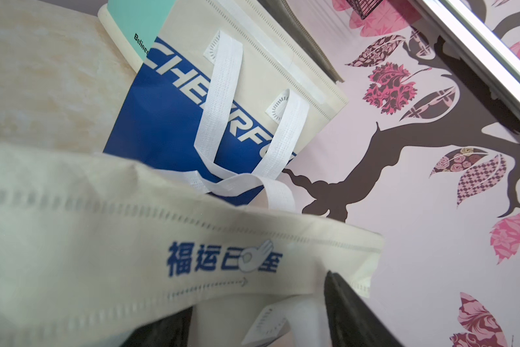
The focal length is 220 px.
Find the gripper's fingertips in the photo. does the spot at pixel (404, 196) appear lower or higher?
Higher

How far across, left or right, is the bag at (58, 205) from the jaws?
Left: 4.6 cm

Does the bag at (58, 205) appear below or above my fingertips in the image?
Above

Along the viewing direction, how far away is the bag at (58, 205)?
~5.0 cm

